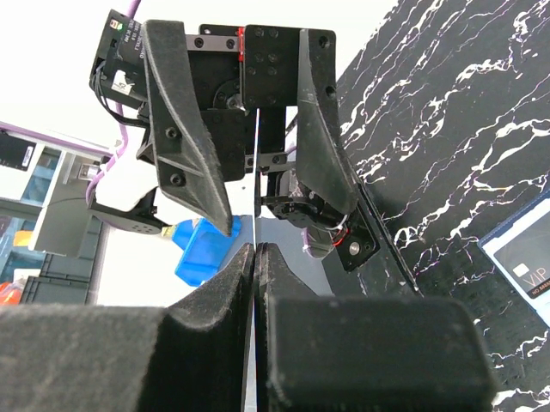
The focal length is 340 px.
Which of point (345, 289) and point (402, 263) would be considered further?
point (345, 289)

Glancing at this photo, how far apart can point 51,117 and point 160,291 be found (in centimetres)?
131.2

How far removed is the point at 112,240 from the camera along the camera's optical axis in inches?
96.73

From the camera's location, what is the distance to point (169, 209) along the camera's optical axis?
530mm

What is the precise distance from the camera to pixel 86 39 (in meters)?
0.579

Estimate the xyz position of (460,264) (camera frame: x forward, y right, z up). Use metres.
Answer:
(0.373, 0.205, -0.062)

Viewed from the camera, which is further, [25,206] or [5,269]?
[25,206]

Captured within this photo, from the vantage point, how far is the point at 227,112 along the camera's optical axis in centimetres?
22.0

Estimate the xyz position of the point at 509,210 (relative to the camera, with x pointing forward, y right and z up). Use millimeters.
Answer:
(345, 241, -1)

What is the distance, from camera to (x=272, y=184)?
1.564 ft

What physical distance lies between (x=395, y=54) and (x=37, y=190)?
3459 millimetres

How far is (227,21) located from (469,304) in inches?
22.69

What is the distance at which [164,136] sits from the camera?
201 mm

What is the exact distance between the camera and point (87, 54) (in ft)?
1.953

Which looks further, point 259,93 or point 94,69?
point 94,69

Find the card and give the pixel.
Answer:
(255,163)

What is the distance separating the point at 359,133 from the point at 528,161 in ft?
0.901

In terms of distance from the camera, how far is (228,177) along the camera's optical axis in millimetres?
236
